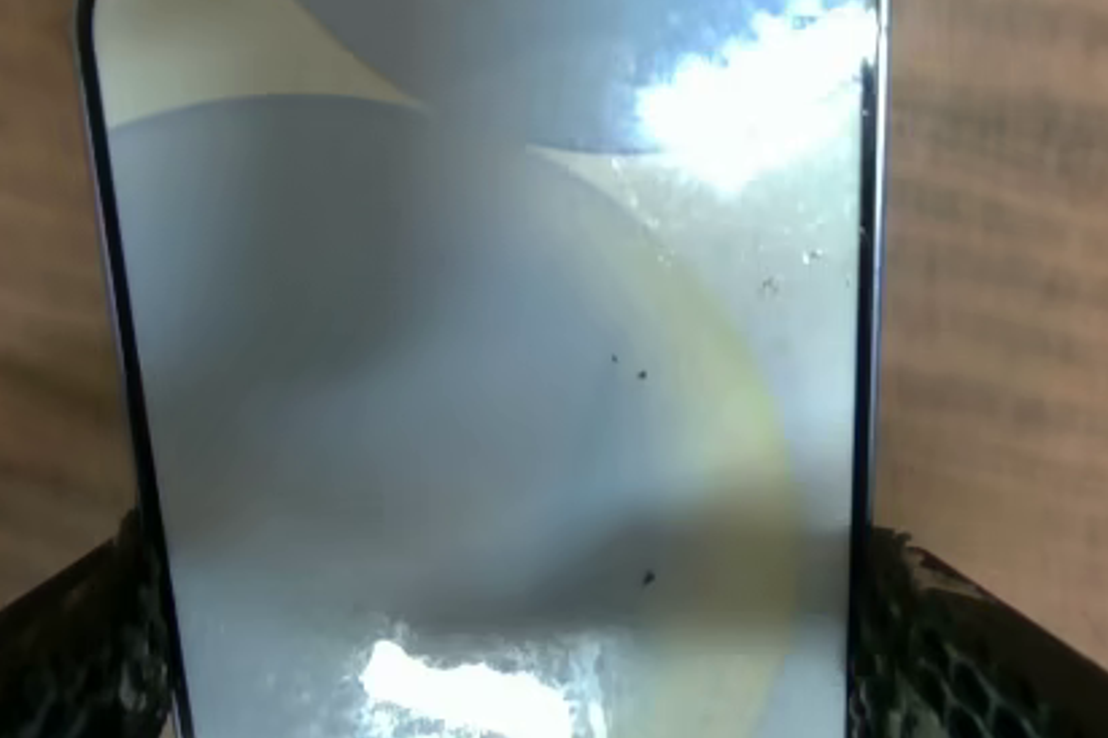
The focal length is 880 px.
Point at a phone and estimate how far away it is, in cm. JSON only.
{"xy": [486, 138], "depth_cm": 8.5}
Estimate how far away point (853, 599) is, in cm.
9.6
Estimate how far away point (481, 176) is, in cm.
8.5
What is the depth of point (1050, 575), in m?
0.106
